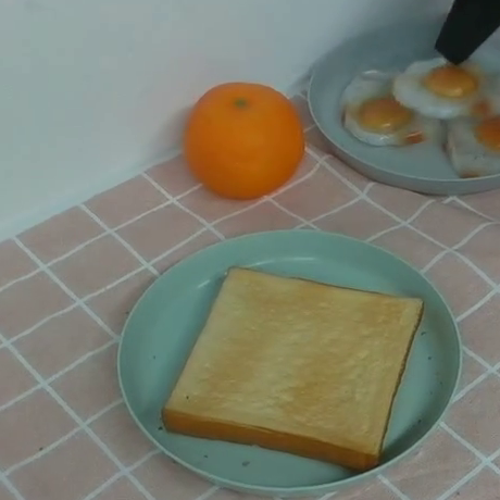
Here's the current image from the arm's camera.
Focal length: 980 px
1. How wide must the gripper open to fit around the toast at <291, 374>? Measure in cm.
I'd estimate 11.8 cm.
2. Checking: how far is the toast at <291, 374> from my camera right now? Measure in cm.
Around 53.1 cm.
